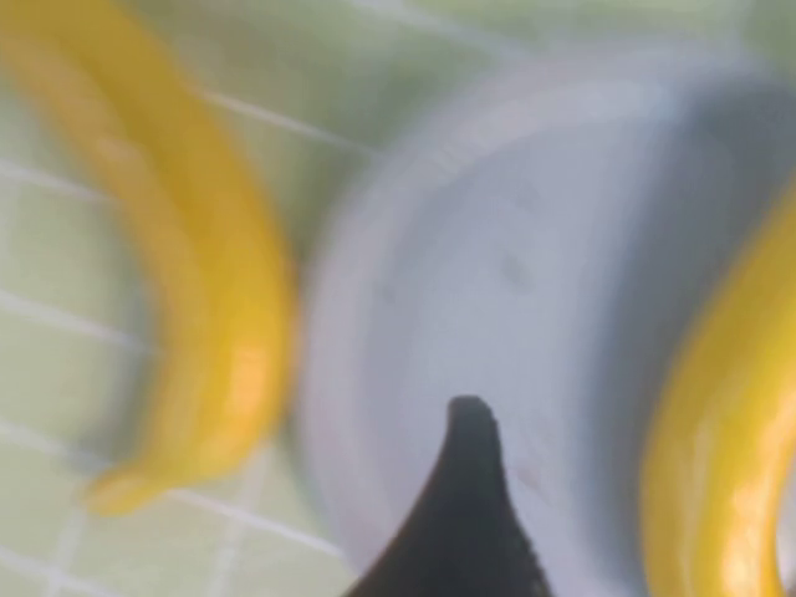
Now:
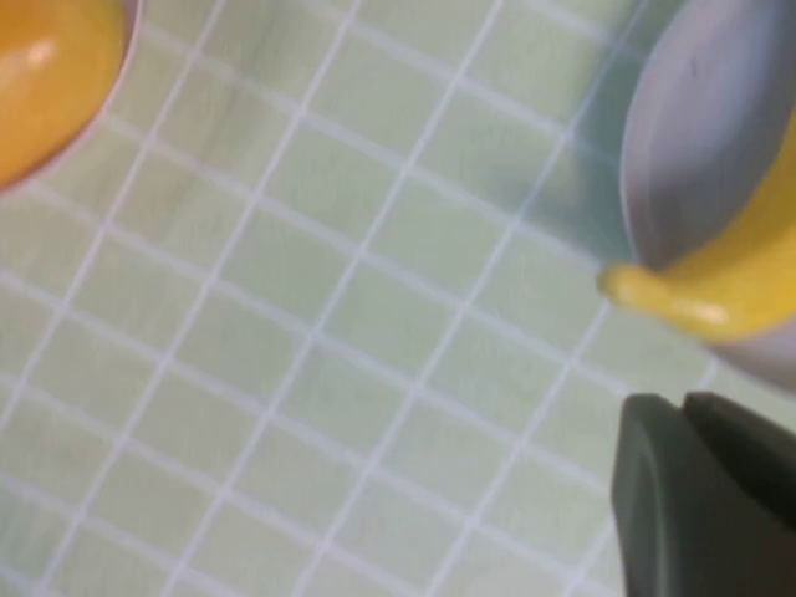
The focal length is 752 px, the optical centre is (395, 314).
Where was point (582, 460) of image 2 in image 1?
out of view
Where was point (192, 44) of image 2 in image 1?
out of view
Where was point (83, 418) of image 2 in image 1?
out of view
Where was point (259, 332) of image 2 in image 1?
out of view
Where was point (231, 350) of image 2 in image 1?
out of view
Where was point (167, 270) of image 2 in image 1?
out of view
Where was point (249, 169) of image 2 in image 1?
out of view
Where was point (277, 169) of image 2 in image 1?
out of view
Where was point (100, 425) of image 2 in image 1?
out of view
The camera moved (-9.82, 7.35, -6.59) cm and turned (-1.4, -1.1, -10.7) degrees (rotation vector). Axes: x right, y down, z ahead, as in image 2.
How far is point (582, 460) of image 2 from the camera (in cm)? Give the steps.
Match in image 1: out of view, so can't triangulate
Depth by eye ≈ 30.5 cm
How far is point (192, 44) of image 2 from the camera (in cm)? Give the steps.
Match in image 1: out of view, so can't triangulate
Depth by eye ≈ 30.4 cm
